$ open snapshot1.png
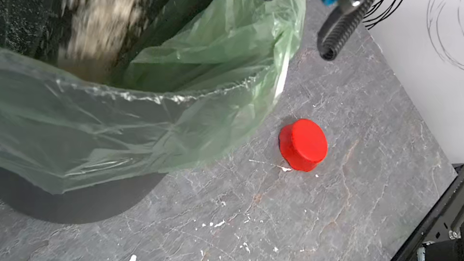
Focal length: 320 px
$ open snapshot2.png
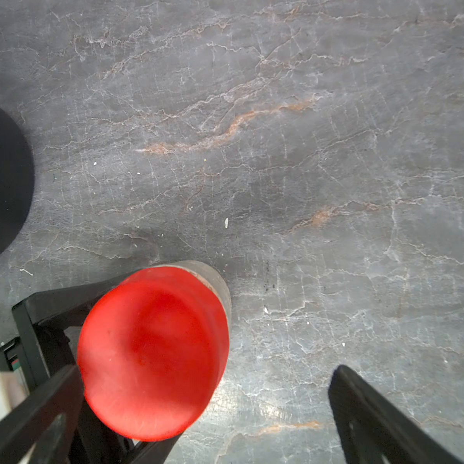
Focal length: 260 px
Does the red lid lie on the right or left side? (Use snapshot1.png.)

Right

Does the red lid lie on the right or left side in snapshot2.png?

Left

